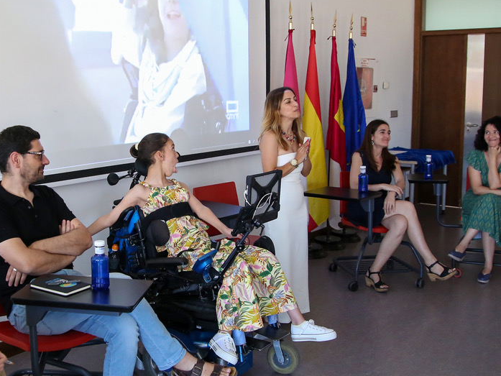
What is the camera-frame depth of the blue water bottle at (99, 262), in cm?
250.6
